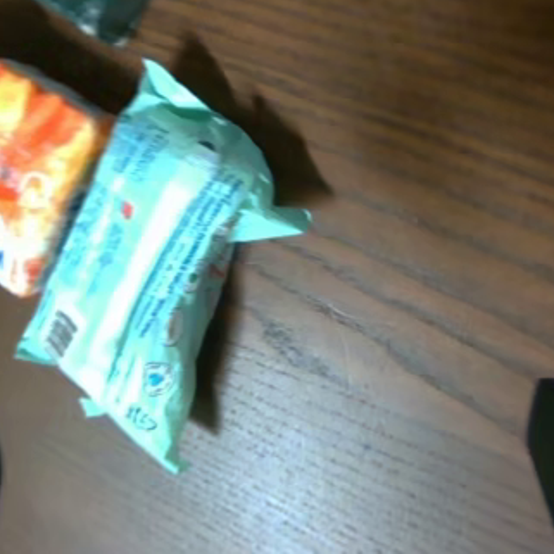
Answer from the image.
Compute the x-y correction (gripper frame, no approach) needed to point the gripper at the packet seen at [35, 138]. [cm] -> Left: 7.4 centimeters and up: 2.3 centimeters
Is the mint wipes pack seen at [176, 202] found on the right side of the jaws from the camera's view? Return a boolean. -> False
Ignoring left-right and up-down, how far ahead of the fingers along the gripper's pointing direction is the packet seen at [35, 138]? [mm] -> Around 119 millimeters
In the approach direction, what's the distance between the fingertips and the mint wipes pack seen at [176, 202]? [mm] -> Around 91 millimeters
